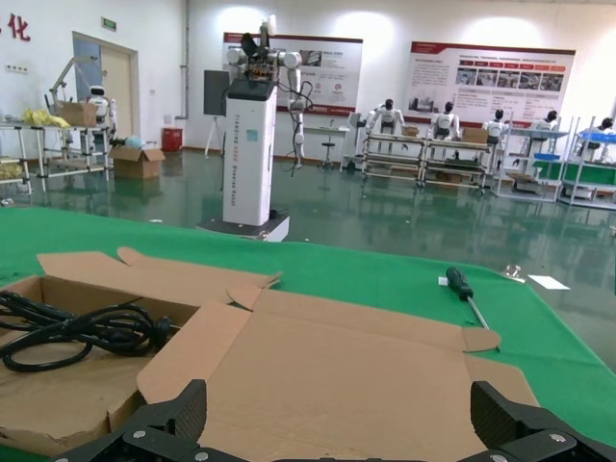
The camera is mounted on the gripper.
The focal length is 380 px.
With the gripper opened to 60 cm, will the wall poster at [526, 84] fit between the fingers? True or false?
false
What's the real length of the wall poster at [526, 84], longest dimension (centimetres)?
252.2 cm
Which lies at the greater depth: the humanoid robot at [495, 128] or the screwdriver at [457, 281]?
the humanoid robot
